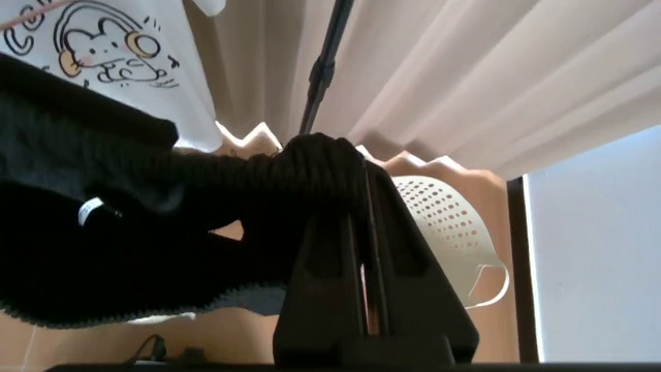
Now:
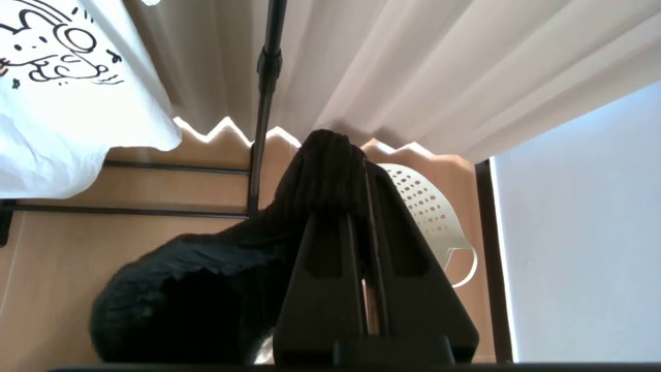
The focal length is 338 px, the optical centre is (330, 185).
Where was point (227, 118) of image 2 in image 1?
[263, 124]
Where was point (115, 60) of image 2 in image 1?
[173, 65]
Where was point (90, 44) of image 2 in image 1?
[154, 50]
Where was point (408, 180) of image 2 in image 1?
[439, 193]
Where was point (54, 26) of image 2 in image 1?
[126, 33]
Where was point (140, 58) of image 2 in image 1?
[194, 64]
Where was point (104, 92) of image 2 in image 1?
[160, 94]
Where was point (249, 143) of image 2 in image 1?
[281, 148]
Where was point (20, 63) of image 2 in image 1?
[91, 65]
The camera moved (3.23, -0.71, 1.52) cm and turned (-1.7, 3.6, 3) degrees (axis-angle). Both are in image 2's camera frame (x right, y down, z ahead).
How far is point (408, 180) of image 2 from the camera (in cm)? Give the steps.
In image 1: (439, 193)
Lens distortion: small
Corrected for the turn = (439, 193) rotated by (1.7, -3.6, -3) degrees = (416, 178)
Parallax in x = 416 - 408 = 8 px, too small to triangulate
Estimated depth ≈ 112.7 cm
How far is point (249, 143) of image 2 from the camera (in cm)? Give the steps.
In image 1: (281, 148)
Lens distortion: small
Corrected for the turn = (281, 148) rotated by (1.7, -3.6, -3) degrees = (257, 141)
Parallax in x = 257 - 249 = 8 px, too small to triangulate
Estimated depth ≈ 128.9 cm
